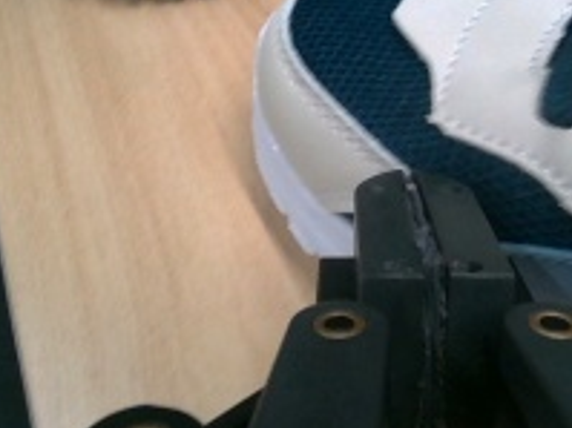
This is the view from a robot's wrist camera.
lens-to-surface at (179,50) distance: 0.196 meters.
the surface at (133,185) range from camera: 0.171 meters.
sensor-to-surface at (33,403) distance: 0.145 meters.
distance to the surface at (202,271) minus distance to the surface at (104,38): -0.052 meters.
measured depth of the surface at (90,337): 0.150 meters.
